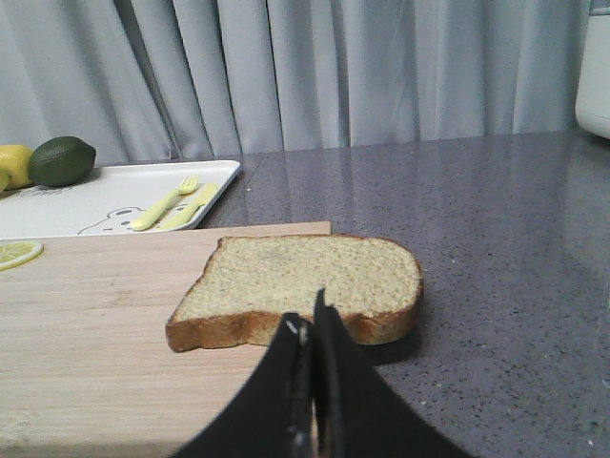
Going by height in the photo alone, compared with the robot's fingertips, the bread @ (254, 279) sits higher.
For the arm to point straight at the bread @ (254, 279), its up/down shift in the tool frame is 2.6 inches down.
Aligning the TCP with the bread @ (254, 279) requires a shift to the left.
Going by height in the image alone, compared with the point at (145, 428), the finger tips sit higher.
